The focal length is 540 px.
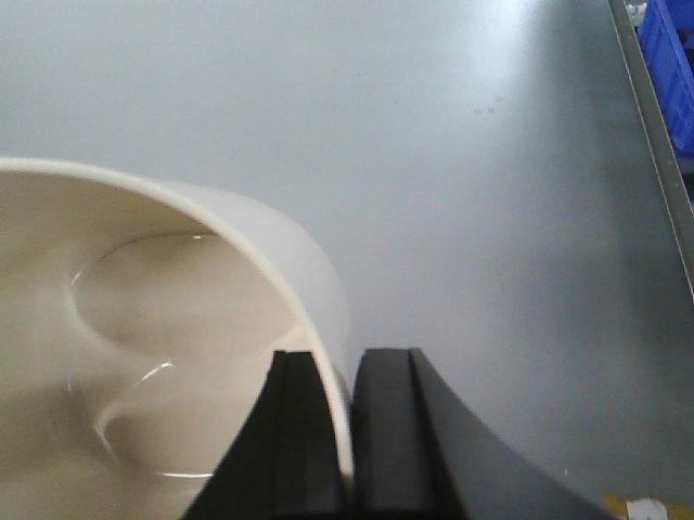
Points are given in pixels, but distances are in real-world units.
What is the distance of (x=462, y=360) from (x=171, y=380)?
39.68 inches

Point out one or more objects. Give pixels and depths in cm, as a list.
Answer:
- white bin [164,294]: 16.8 cm

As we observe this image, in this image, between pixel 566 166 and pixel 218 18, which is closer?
pixel 566 166

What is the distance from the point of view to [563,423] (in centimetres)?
102.5

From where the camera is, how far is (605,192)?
4.397ft

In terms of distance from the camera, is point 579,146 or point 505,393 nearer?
point 505,393

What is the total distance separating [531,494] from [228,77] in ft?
5.968

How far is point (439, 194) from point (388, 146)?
0.223 m

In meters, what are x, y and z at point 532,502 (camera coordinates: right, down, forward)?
(0.022, 0.031, 0.064)

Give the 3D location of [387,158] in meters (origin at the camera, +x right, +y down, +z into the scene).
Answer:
(0.114, -0.230, 1.476)

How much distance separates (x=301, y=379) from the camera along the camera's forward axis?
3.91 inches

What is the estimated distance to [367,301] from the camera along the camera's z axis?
121.2 centimetres

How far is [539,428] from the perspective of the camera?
1024 mm

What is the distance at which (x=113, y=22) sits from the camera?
200.1cm

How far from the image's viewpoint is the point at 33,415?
156 millimetres

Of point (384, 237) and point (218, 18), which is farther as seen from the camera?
point (218, 18)

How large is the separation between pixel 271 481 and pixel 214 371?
101 mm

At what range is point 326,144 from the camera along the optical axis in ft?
5.009
